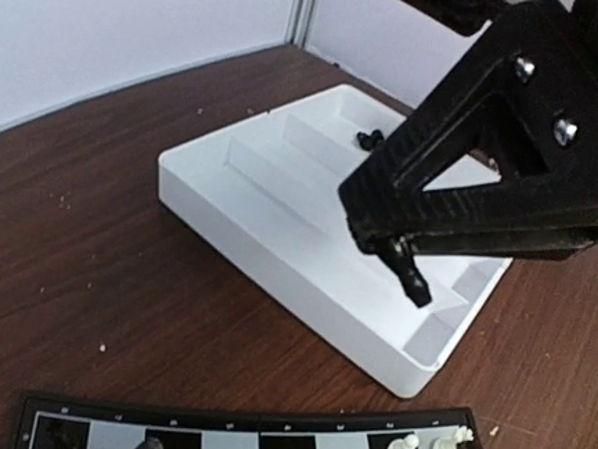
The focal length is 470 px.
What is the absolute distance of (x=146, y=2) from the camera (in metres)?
0.506

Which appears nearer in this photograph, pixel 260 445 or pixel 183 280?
pixel 260 445

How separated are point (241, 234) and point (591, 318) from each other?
34.4 cm

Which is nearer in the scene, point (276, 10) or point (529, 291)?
point (529, 291)

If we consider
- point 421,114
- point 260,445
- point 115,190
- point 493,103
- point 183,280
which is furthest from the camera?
point 115,190

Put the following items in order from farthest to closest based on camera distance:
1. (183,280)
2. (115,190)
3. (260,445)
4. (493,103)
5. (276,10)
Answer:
1. (276,10)
2. (115,190)
3. (183,280)
4. (260,445)
5. (493,103)

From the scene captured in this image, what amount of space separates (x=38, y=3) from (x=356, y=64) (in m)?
0.500

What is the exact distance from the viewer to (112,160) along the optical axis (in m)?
0.417

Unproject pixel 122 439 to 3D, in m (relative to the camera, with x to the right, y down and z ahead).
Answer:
(-0.096, 0.117, 0.224)

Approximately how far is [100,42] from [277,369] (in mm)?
426

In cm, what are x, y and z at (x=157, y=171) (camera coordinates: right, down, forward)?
(-13.2, -4.9, 41.8)

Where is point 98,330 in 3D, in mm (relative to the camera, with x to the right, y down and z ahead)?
(-134, 70, 287)

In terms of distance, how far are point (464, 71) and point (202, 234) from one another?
27.9cm

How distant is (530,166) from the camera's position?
142 millimetres

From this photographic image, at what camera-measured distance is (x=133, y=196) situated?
0.387 m

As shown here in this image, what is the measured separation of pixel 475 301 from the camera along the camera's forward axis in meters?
0.322

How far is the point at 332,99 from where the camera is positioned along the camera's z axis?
52.8cm

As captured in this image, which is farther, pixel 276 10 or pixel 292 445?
pixel 276 10

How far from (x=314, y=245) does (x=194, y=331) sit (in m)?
0.127

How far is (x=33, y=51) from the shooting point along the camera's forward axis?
42.6 cm

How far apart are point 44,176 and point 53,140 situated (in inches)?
2.27

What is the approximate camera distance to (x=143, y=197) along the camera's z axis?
38.8cm

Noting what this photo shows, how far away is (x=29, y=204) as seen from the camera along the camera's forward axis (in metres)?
0.354
